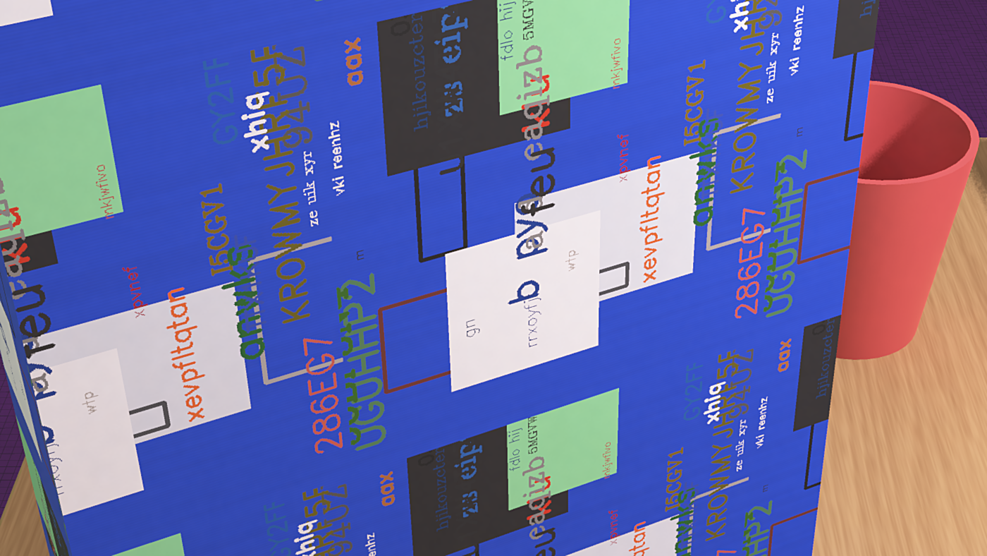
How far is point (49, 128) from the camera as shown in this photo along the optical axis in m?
0.281

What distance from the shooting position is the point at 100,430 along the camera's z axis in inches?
12.52

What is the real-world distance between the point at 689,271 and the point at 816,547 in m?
0.229

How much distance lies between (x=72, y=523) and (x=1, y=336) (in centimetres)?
4.8

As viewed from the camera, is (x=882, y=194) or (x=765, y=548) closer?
(x=765, y=548)

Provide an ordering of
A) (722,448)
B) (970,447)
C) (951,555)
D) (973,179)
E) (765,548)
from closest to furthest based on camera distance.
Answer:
(722,448), (765,548), (951,555), (970,447), (973,179)

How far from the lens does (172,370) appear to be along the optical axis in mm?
318

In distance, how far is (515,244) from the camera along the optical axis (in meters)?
0.341

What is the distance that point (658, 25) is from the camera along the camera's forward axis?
32.8 centimetres

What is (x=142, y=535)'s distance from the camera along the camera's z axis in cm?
33.6

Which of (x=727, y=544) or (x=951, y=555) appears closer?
(x=727, y=544)

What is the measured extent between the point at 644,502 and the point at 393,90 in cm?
14.2

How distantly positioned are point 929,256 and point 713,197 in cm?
29.1

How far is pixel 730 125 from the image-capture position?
351 mm

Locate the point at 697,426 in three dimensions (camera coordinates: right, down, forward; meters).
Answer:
(0.050, 0.036, 0.396)

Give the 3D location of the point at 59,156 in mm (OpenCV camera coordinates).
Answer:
(-76, -21, 284)

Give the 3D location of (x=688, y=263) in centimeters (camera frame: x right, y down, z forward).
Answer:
(4.4, -0.3, 36.7)

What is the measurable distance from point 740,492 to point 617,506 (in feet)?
0.124

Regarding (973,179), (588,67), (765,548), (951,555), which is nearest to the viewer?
(588,67)

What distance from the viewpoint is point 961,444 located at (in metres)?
0.608

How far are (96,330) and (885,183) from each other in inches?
14.24

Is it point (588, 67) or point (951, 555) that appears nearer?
point (588, 67)

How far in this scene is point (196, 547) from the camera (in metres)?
0.344
